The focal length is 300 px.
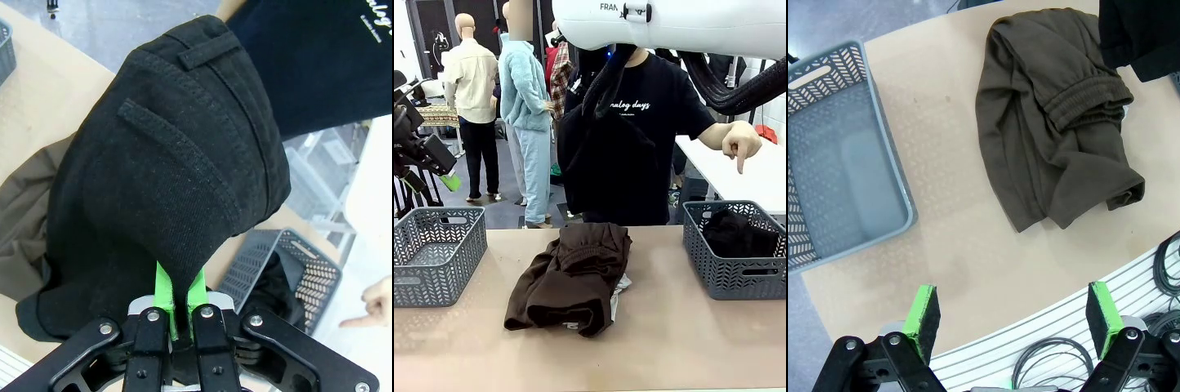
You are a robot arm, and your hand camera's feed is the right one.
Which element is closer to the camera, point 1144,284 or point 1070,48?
point 1070,48

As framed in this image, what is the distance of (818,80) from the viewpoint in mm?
425

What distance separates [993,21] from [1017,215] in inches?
15.34

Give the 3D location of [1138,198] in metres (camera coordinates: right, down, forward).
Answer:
(0.266, 0.003, 0.464)

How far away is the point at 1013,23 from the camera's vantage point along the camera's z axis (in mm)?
449

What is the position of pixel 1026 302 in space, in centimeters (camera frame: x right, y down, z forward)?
(7.1, 18.4, 48.4)

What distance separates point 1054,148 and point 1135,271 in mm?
426

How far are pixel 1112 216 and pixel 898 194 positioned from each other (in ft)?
1.25

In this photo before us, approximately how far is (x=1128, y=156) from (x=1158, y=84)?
20.8 cm

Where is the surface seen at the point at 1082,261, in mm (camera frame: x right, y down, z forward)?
(174, 118, 498)

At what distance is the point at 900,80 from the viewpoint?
502mm

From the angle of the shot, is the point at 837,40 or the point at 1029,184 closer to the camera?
the point at 1029,184

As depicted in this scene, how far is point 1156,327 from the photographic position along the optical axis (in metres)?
0.61

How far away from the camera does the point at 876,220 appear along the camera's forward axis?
0.47m

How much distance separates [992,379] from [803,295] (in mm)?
1167

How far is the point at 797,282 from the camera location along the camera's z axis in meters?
1.27

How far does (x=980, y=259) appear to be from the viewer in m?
0.48

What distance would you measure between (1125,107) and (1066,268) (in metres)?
0.33

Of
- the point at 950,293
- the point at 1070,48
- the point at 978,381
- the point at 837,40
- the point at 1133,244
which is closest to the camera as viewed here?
the point at 1070,48

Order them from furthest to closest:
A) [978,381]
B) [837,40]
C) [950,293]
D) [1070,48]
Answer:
[837,40]
[978,381]
[950,293]
[1070,48]

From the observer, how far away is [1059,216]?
43.4cm

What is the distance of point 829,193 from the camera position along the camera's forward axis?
1.537 ft

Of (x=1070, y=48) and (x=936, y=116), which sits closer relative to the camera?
(x=1070, y=48)
